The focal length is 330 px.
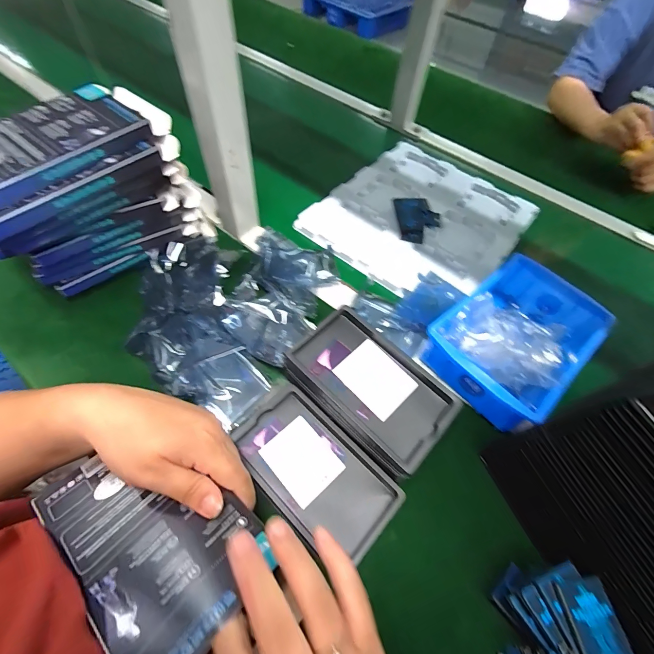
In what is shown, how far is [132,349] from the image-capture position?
377mm

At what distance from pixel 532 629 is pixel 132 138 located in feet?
1.763

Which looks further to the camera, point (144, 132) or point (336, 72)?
point (336, 72)

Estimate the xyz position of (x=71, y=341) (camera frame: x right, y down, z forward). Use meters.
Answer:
(-0.295, 0.017, 0.378)

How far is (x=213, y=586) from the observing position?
7.40 inches

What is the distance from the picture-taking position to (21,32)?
3.512 ft

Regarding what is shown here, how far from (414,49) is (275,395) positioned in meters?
0.671

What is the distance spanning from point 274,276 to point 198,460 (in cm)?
26.3

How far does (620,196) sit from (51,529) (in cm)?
93.9

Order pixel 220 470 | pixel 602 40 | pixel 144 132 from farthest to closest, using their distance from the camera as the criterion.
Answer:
1. pixel 602 40
2. pixel 144 132
3. pixel 220 470

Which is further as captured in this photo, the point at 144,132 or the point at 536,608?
the point at 144,132

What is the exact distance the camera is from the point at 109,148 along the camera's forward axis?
0.306m

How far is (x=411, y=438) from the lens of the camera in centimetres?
30.5

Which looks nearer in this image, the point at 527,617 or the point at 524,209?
the point at 527,617

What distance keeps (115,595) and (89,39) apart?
1546 mm

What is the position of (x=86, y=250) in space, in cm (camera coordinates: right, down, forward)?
(-27.1, -8.6, 37.0)

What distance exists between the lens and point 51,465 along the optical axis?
0.257m

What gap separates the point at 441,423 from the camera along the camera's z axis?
1.019 ft

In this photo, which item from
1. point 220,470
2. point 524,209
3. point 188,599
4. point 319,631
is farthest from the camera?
point 524,209

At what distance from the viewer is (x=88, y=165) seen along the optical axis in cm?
30.0

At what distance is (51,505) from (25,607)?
7.0 cm

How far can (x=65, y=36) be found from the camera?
1.075 meters

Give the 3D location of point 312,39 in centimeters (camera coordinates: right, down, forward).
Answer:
(-4.0, -80.1, 91.2)
